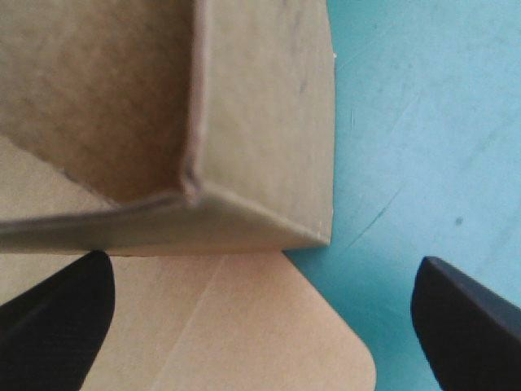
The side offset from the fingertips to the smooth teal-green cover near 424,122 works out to 0.087 metres right.
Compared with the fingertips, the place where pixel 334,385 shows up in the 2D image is lower.
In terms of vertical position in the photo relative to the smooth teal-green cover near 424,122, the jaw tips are further down.
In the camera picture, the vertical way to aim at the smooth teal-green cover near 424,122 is up.
